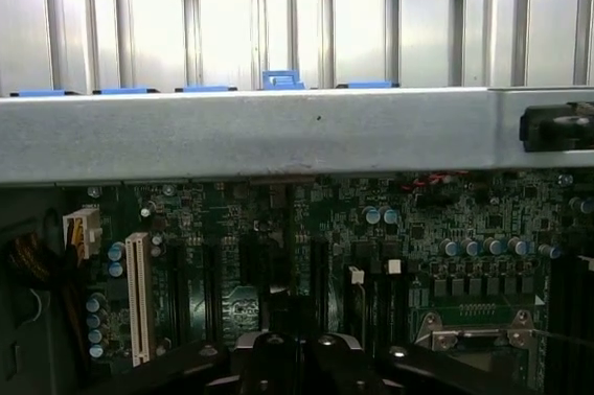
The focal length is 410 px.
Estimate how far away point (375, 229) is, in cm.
23.7
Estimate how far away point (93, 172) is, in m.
0.081
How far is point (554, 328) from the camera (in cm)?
24.6
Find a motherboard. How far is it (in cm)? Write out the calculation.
Position in the image: (438, 259)
Edges: (87, 279), (548, 279)
Span in pixels = 548 - 87 = 461 px
Physical span ≈ 27.1 cm
Depth = focal length * physical span / span in pixels = 410 * 27.1 / 461 = 24.1 cm
